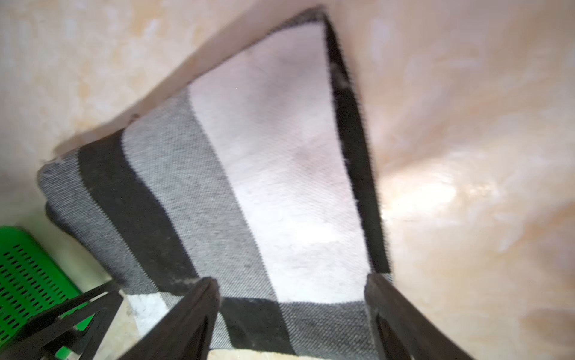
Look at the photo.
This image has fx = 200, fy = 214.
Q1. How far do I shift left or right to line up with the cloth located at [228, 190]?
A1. That's 4.0 cm to the left.

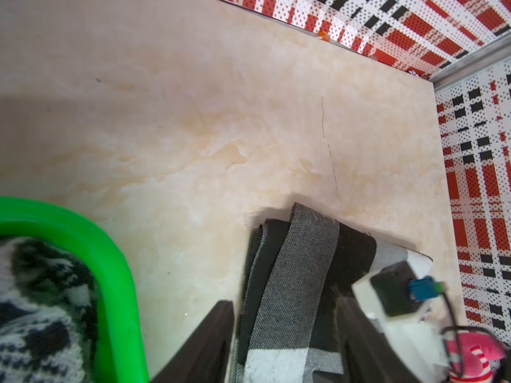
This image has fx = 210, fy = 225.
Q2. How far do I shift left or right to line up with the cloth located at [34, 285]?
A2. That's 14.6 cm to the left.

